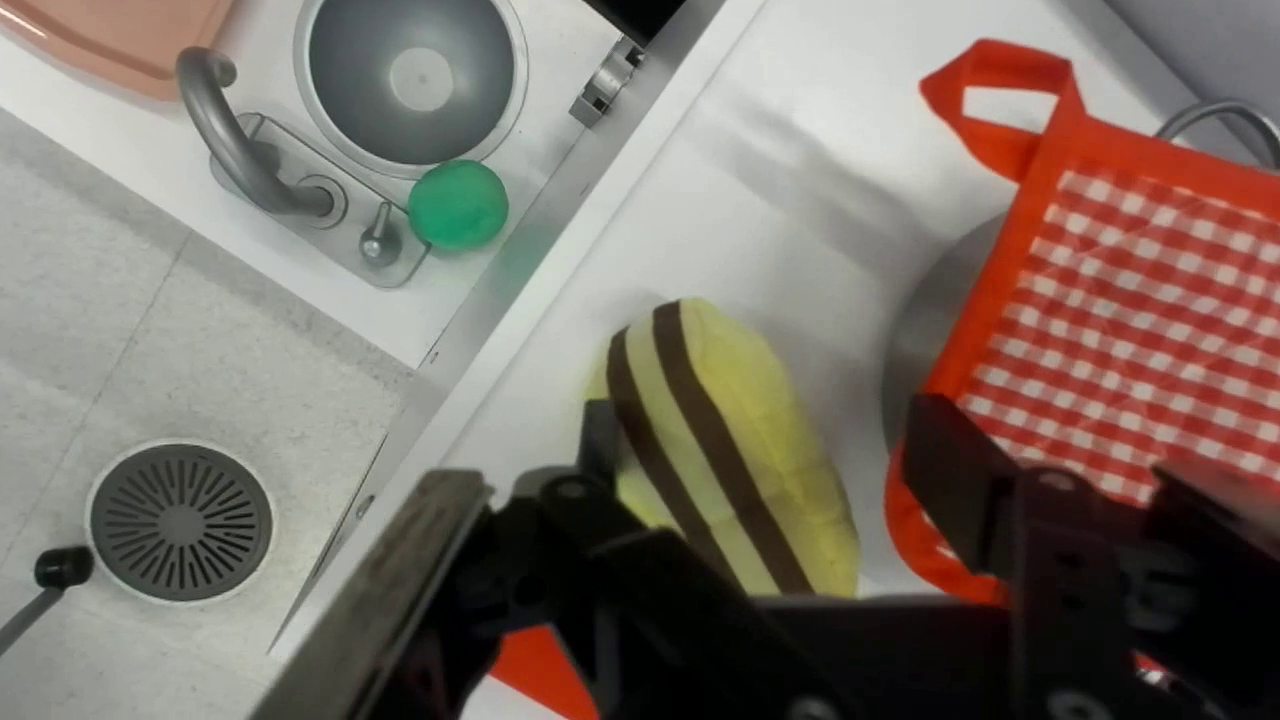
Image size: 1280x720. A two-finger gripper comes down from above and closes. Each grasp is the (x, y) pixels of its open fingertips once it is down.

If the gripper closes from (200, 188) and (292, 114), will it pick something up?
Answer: Yes

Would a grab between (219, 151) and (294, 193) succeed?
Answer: No

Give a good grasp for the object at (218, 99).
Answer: [[207, 160], [273, 123]]

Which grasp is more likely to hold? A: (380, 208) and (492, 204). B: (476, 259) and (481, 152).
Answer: B

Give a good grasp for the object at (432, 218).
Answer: [[449, 262], [473, 147]]

